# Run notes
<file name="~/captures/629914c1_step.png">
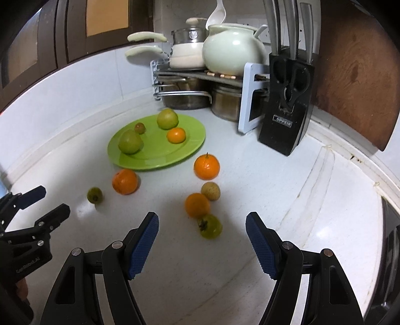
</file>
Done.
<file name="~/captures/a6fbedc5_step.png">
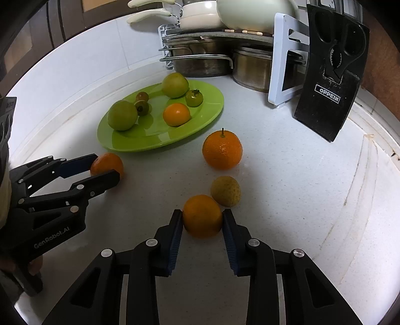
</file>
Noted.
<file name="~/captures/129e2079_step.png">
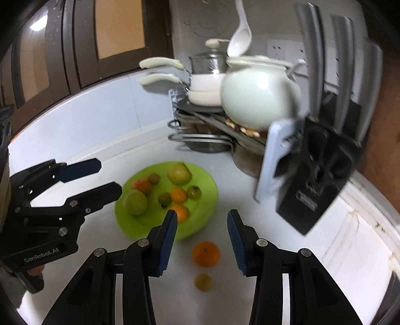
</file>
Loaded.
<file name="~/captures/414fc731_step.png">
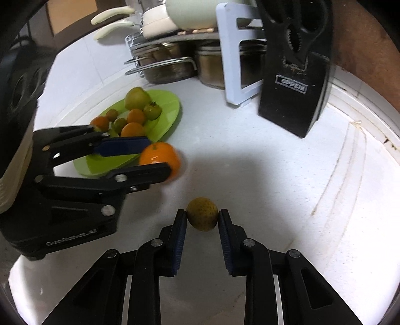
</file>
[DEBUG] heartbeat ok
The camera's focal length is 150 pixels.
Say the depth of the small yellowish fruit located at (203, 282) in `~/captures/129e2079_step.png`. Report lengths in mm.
~172 mm
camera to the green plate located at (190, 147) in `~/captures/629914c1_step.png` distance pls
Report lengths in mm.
~281 mm
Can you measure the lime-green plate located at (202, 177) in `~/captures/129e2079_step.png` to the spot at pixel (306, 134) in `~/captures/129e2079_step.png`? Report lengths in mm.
~233 mm
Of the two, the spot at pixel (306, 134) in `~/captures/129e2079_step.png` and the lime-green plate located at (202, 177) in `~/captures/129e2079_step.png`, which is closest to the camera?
The spot at pixel (306, 134) in `~/captures/129e2079_step.png`
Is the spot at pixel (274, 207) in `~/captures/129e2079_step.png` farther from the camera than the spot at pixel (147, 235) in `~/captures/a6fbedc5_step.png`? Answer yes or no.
Yes
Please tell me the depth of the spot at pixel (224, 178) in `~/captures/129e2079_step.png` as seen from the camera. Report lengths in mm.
~360 mm
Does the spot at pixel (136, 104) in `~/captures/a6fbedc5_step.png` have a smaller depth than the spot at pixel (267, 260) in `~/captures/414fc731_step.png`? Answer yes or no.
No
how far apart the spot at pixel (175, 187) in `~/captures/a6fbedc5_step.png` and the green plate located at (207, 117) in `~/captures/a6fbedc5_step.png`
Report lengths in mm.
~100 mm
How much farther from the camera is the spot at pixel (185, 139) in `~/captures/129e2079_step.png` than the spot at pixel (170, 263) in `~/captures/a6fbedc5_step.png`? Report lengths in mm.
310 mm
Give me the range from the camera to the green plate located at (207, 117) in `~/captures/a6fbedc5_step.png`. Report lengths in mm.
~193 mm
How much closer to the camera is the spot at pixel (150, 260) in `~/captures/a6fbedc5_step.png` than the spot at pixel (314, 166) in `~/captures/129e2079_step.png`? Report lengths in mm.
105 mm
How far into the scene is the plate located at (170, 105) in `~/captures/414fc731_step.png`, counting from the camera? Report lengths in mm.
~237 mm
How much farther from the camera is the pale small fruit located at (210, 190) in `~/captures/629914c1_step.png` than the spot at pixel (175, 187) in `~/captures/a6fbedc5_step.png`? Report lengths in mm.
50 mm
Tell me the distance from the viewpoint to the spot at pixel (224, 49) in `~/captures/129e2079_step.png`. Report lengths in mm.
~309 mm
